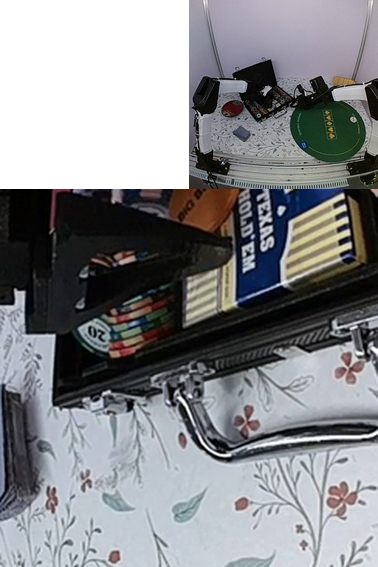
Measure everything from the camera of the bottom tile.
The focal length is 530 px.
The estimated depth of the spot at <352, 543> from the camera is 181 mm.
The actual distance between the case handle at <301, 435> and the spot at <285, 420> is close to 22 mm.
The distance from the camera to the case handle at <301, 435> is 193 mm.
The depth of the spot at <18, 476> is 352 mm.
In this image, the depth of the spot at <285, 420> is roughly 214 mm.
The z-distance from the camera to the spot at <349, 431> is 185 mm.
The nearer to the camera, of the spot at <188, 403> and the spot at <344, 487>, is the spot at <344, 487>.
